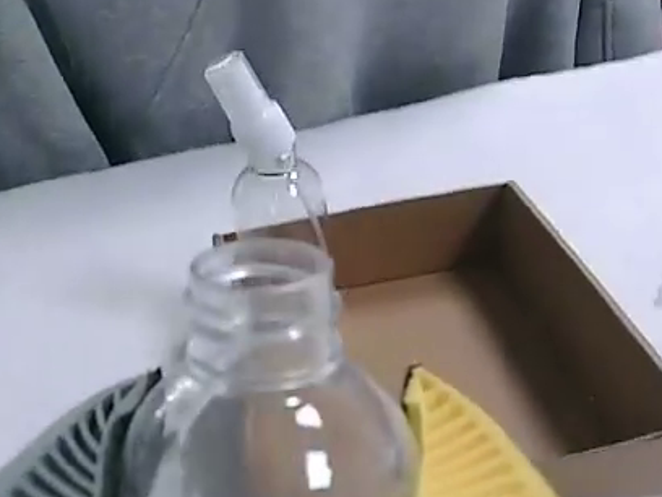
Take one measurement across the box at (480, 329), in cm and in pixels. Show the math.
Real span: about 17.1 cm
Opposite edges: (378, 207), (620, 495)
Apparent span = sqrt((620 - 378)^2 + (495 - 207)^2) = 376 px
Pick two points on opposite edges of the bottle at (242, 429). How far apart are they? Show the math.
Real span: about 3.8 cm
Opposite edges: (130, 429), (408, 429)
Apparent span = 408 - 130 = 278 px
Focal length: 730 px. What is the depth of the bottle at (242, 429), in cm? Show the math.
Distance from the camera = focal length * real span / apparent span = 730 * 3.8 / 278 = 10.0 cm
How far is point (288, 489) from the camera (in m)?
0.091
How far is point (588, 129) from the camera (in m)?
0.488
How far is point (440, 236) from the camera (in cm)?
39.8
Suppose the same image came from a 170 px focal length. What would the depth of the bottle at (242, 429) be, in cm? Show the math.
Distance from the camera = focal length * real span / apparent span = 170 * 3.8 / 278 = 2.3 cm
